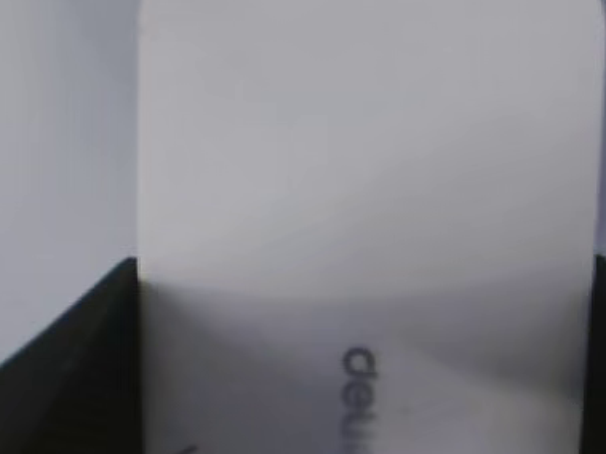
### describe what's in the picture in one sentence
A blurry close-up of a pale block with dark sideways lettering near the bottom, against a light grey background with dark shapes at the lower left and right.

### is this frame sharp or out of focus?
Out of focus, quite blurry

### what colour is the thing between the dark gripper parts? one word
White

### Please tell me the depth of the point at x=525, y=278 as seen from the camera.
104 mm

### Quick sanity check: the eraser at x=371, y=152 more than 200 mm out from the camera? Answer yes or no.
No

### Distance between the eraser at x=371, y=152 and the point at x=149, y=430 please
49 mm

